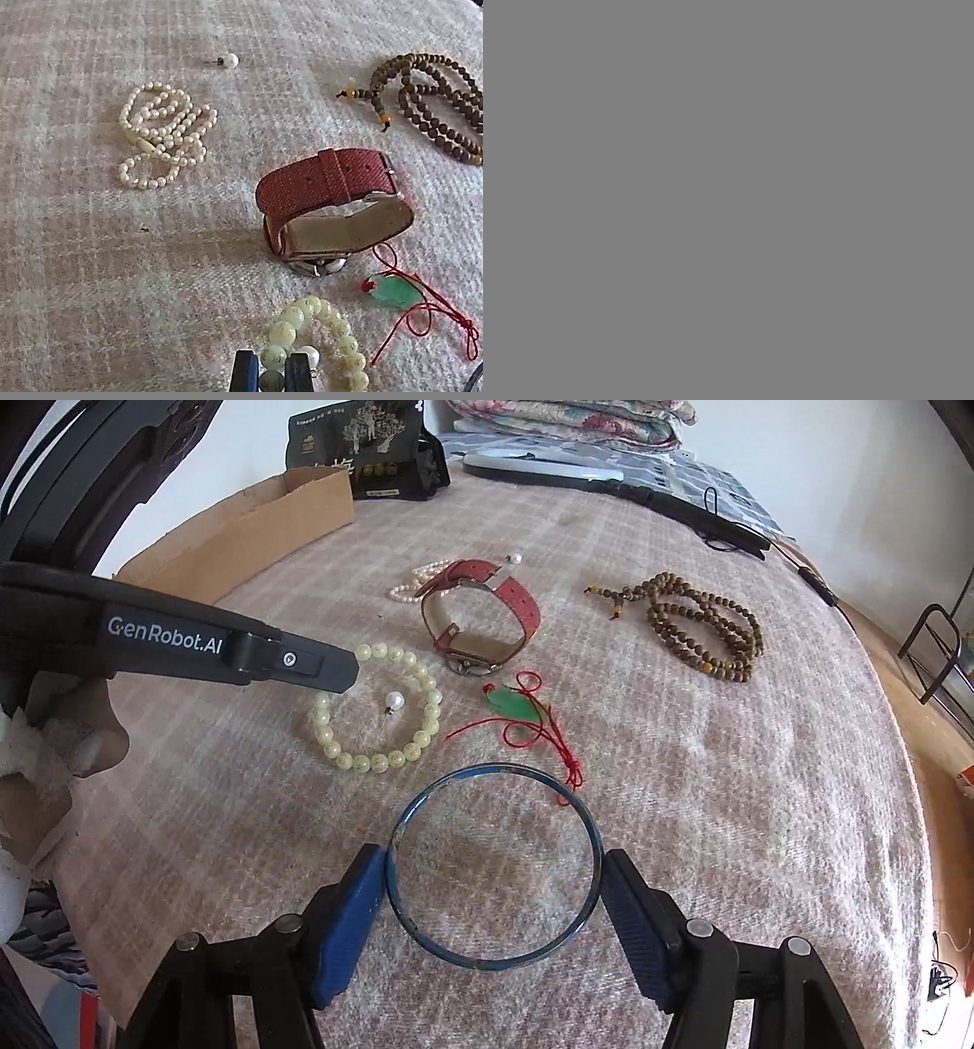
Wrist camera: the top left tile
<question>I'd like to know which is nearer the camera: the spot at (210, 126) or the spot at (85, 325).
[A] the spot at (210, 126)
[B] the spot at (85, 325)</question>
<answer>B</answer>
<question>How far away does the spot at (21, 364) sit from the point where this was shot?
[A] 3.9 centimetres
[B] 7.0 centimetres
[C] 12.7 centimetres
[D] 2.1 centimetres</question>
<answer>C</answer>
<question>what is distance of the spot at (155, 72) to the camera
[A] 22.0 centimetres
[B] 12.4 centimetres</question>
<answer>A</answer>
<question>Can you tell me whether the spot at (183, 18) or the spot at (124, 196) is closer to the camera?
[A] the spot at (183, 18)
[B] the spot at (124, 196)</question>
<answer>B</answer>
